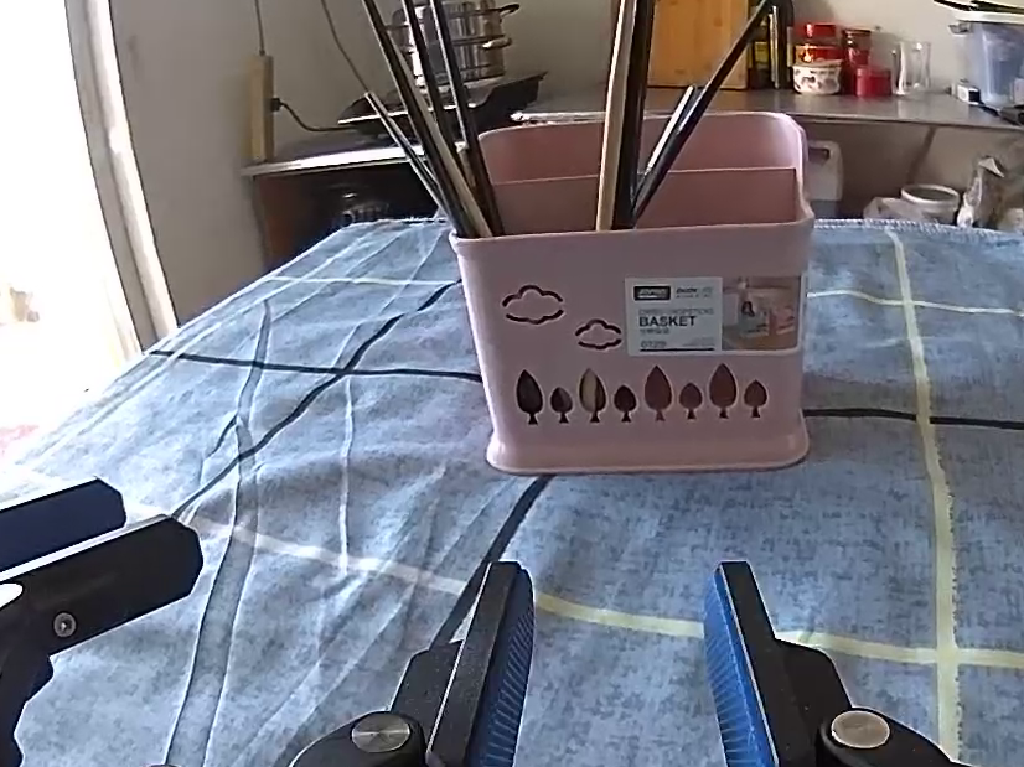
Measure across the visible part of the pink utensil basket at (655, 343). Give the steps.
True size ~ 13.7 cm
Edge pixels: (467, 300), (804, 289)
Size in the image = sqrt((804 - 467)**2 + (300 - 289)**2) = 337 px
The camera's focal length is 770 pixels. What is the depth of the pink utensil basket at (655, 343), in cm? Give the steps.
Distance = focal length * true size / size in the image = 770 * 13.7 / 337 = 31.3 cm
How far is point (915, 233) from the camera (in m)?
0.581
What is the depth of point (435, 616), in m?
0.262
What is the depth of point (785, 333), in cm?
30.6
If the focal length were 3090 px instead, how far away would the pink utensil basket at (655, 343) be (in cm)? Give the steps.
Distance = focal length * true size / size in the image = 3090 * 13.7 / 337 = 125.6 cm
